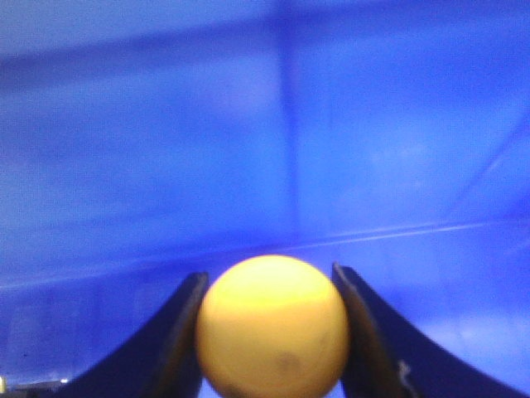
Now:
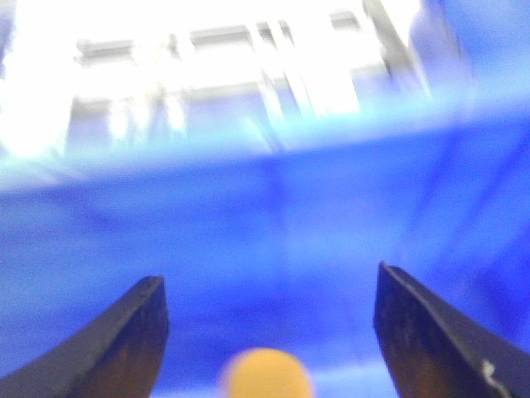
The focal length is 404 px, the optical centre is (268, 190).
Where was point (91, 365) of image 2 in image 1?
on the gripper
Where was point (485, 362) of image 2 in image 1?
on the gripper
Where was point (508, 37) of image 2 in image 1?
out of view
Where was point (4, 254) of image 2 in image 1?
out of view
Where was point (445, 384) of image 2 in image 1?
on the gripper
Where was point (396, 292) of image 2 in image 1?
on the gripper
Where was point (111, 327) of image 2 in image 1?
on the gripper
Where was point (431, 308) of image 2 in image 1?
on the gripper
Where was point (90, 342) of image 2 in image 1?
on the gripper
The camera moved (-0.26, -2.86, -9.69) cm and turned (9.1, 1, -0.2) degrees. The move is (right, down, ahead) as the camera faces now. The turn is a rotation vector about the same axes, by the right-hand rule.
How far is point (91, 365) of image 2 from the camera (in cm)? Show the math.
Same point in image 1: it moves with the camera, so can't triangulate
Depth by eye ≈ 7.2 cm
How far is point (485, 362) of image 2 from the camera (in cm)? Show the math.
Same point in image 1: it moves with the camera, so can't triangulate
Depth by eye ≈ 7.0 cm
